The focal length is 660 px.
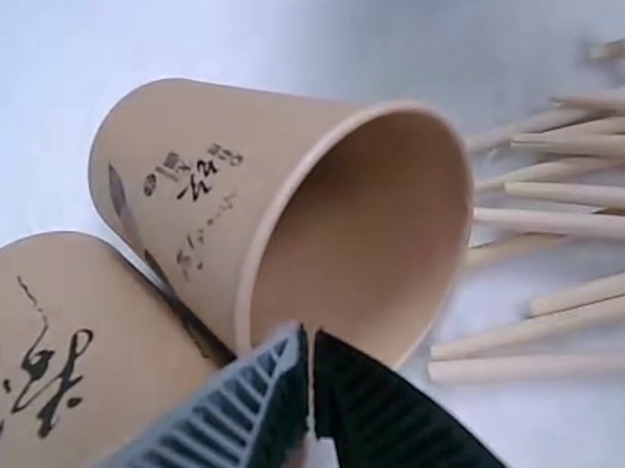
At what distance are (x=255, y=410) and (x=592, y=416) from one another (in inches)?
3.83

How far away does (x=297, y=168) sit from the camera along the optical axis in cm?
11.6

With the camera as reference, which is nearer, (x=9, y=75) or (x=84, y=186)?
(x=84, y=186)

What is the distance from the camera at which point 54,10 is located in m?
0.310

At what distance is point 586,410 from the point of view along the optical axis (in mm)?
163

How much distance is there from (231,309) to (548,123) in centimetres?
12.0

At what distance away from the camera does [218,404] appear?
0.344 ft

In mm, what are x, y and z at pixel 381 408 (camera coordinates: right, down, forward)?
(11, 28, 106)

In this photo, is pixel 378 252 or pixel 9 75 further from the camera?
pixel 9 75

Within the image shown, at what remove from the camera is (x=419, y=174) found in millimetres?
169

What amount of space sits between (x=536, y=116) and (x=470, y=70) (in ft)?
0.093

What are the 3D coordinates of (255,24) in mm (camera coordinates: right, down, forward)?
(-22, -81, 256)

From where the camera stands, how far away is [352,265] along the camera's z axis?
0.185m

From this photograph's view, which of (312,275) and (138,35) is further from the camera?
(138,35)

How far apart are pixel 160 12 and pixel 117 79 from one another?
0.112 feet

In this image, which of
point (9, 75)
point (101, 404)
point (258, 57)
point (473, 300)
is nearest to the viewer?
point (101, 404)

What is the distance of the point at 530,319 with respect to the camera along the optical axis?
0.176 meters

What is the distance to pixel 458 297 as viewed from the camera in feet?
0.612

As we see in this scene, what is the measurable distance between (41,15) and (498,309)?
252 millimetres

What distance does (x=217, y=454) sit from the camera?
0.096m

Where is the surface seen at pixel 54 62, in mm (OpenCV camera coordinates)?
(-112, -75, 295)

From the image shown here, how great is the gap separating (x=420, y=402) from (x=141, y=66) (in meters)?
0.211

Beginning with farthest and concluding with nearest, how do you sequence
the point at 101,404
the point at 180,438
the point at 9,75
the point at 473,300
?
the point at 9,75
the point at 473,300
the point at 101,404
the point at 180,438
